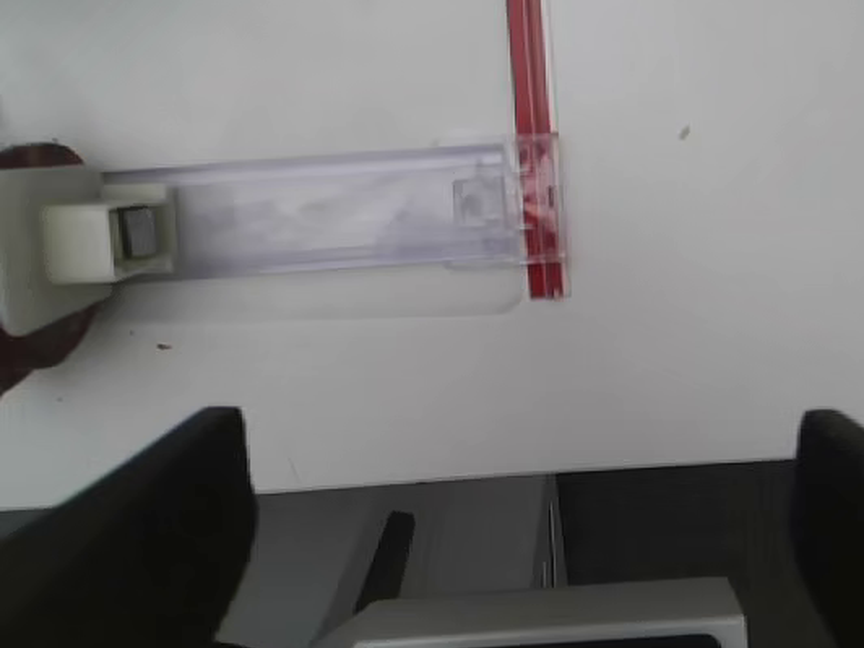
[request] Looking at the image, how far left or right of the fingertips is the red strip seen at <543, 239> in centimeters?
[reply] 0.7 cm to the right to line up with the red strip seen at <543, 239>.
[request] Tell me how much farther the gripper must advance to line up with the red strip seen at <543, 239>. Answer in centimeters.
[reply] 12.4 cm forward.
